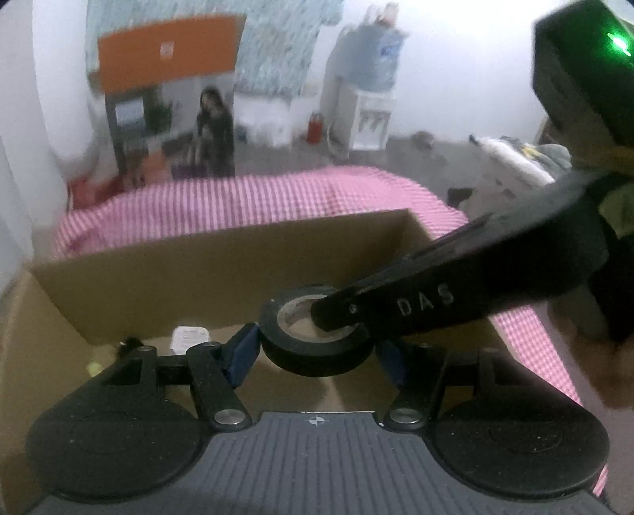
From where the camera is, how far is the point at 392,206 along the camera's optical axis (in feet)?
1.303

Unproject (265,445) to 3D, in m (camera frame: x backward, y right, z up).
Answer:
(-0.053, -0.011, -0.037)

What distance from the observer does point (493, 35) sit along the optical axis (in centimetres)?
129.3

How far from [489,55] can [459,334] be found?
219.1 centimetres

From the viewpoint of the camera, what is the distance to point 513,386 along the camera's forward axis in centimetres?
6.6

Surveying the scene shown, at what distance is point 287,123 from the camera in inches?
58.61

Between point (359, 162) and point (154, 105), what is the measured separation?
3.306ft

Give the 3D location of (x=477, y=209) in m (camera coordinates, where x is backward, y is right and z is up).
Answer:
(-0.649, 0.387, 0.131)

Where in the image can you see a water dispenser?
(369,99)

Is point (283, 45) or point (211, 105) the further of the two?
point (283, 45)

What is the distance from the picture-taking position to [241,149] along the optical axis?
1375mm

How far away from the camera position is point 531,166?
47.1cm

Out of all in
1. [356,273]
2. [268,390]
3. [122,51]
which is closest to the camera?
[268,390]

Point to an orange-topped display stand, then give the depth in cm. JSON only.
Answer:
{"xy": [167, 99], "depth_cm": 71.6}

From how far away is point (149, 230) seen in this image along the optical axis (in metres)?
0.316

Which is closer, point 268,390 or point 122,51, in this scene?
point 268,390

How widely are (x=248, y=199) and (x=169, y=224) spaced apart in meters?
0.103

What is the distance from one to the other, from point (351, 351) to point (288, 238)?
113mm

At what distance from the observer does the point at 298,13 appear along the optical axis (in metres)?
1.071

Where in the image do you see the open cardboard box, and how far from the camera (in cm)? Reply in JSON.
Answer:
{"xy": [222, 269], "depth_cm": 21.4}
